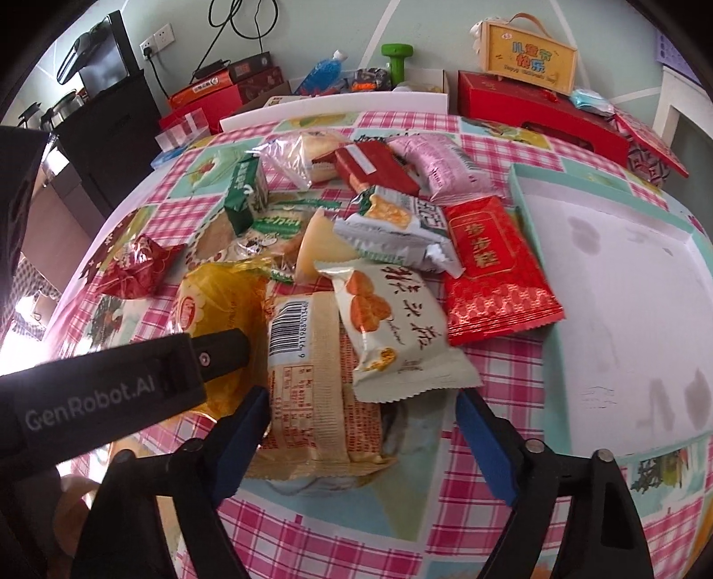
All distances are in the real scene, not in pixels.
1. Between the point at (393, 529) and the point at (339, 512), how far is it? A rough figure will do.
~26 mm
2. Length of the straight line joining the point at (281, 378) and the point at (315, 475)? A rough figure will do.
~42 mm
3. farther from camera: the point at (563, 369) or the point at (390, 95)?
The point at (390, 95)
4. Measure the point at (563, 369) to the point at (390, 95), straight line. A rough figure will do.
~395 mm
